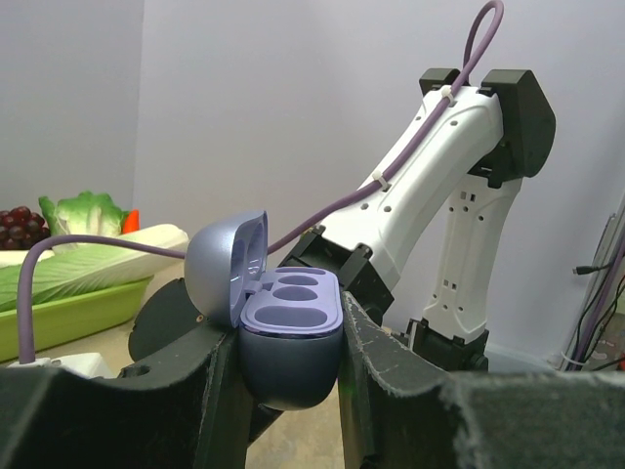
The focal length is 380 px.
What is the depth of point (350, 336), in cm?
9.4
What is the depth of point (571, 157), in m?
0.658
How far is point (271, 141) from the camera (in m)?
0.813
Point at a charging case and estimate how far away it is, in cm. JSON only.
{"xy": [285, 310], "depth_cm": 10.5}
